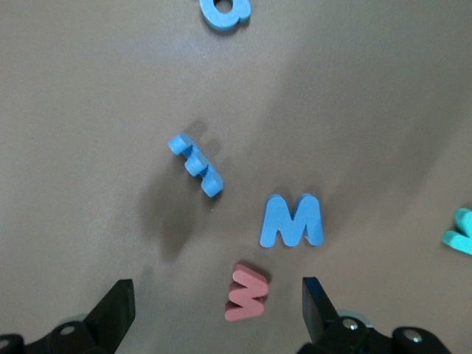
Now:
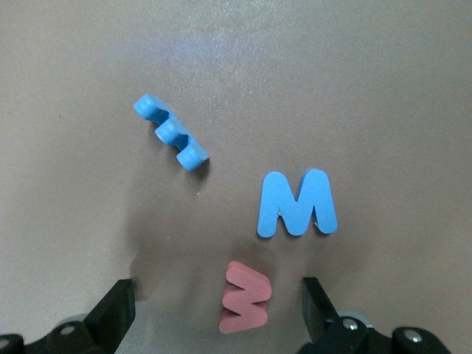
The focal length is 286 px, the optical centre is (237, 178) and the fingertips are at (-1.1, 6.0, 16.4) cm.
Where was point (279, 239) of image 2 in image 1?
[277, 248]
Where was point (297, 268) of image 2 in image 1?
[291, 270]
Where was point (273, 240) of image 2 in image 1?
[272, 249]
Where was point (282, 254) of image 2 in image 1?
[279, 259]
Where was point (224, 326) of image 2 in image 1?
[229, 315]
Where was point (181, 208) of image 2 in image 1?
[197, 221]
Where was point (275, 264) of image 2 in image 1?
[273, 267]
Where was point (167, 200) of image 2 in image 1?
[186, 214]
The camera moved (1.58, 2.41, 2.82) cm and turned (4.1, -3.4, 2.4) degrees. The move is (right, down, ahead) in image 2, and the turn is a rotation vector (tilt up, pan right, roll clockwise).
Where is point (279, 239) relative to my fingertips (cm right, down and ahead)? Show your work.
In image 1: (277, 248)
Lens distortion: small
With the camera's turn undone = (277, 248) rotated by (-4.1, 3.4, -2.4) degrees = (299, 269)
Disparity in y = 269 - 239 = 30 px
Pixels from centre = 269 - 178 = 91 px
Depth = (focal length · move down - pixels from centre · move ahead) / disparity = (286 · 2.41 - 91 · 2.82) / 30 = (689.26 - 256.62) / 30 = 432.64 / 30 = 14.4 cm
Right of the camera = (x - centre x) · depth / focal length = (279 - 237) · 14.4 / 286 = 2.1 cm
Down from the camera = (y - centre y) · depth / focal length = (239 - 178) · 14.4 / 286 = 3.1 cm
From the fingertips = (right, down, depth) - fingertips = (2.1, 3.1, 14.4) - (-1.1, 6.0, 16.4) = (3.2, -2.9, -2.0) cm
If I closed now, would that point be between the fingertips? no
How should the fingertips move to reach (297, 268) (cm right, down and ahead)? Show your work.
In image 1: (291, 270)
Lens distortion: small
With the camera's turn undone = (291, 270) rotated by (-4.1, 3.4, -2.4) degrees = (315, 292)
Disparity in y = 292 - 268 = 24 px
Pixels from centre = 292 - 178 = 114 px
Depth = (focal length · move down - pixels from centre · move ahead) / disparity = (286 · 2.41 - 114 · 2.82) / 24 = (689.26 - 321.48) / 24 = 367.78 / 24 = 15.3 cm
Right of the camera = (x - centre x) · depth / focal length = (297 - 237) · 15.3 / 286 = 3.2 cm
Down from the camera = (y - centre y) · depth / focal length = (268 - 178) · 15.3 / 286 = 4.8 cm
From the fingertips = (right, down, depth) - fingertips = (3.2, 4.8, 15.3) - (-1.1, 6.0, 16.4) = (4.3, -1.2, -1.1) cm
If I closed now, would that point be between the fingertips? maybe
